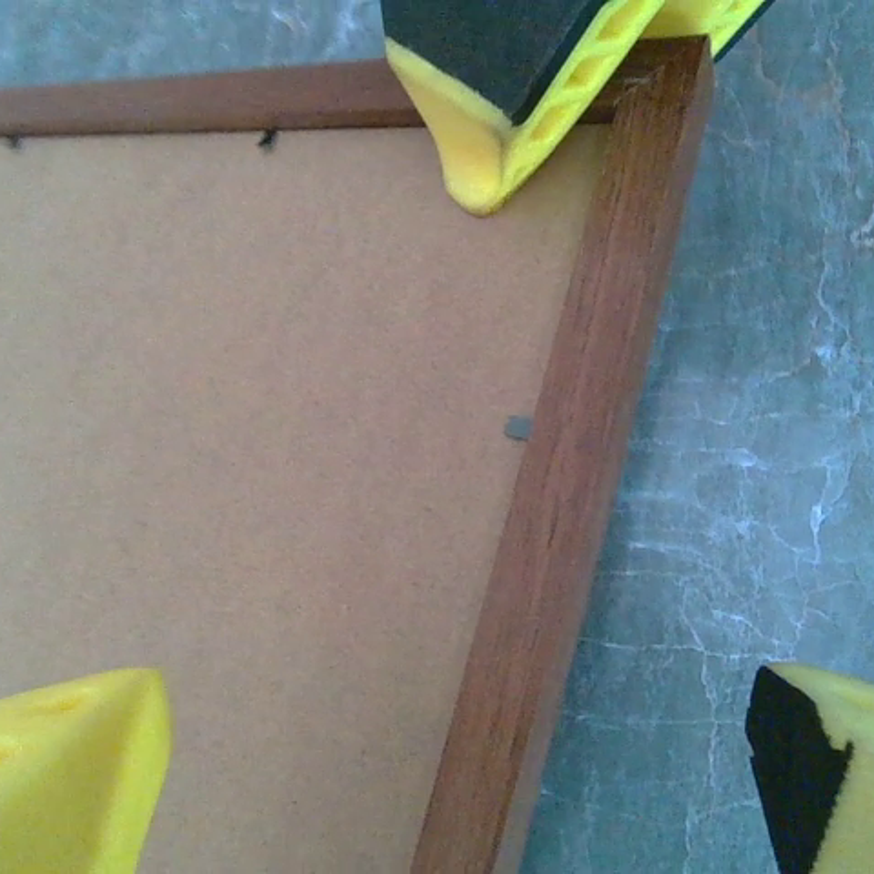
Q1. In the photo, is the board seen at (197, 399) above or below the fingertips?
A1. above

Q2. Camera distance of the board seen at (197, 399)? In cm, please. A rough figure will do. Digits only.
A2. 21

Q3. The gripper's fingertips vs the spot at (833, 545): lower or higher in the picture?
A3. lower

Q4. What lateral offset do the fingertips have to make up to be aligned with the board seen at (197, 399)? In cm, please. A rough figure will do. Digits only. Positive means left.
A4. 8

